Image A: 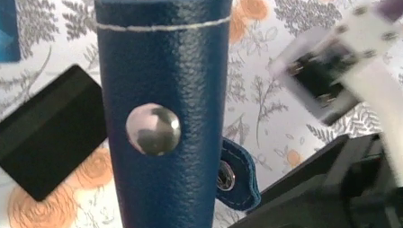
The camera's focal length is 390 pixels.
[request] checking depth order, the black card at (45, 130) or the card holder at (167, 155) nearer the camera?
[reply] The card holder, I think.
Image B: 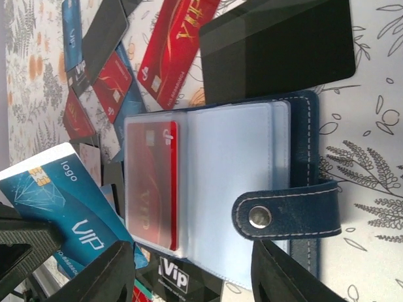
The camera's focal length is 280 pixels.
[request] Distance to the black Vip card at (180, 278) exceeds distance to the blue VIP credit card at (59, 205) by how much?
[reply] 5.1 cm, approximately.
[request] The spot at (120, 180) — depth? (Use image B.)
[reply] Its depth is about 25.6 cm.
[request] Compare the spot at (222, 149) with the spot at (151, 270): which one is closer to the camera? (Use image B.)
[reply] The spot at (222, 149), it seems.
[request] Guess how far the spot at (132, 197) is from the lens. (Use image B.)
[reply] Somewhere near 21.2 cm.
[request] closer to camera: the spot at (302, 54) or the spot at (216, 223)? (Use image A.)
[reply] It's the spot at (302, 54).
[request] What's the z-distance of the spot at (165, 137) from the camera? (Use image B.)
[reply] It's about 18.3 cm away.
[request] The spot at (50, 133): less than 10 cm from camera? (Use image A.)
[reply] no
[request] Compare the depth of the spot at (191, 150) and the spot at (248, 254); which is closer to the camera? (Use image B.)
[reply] The spot at (248, 254) is in front.
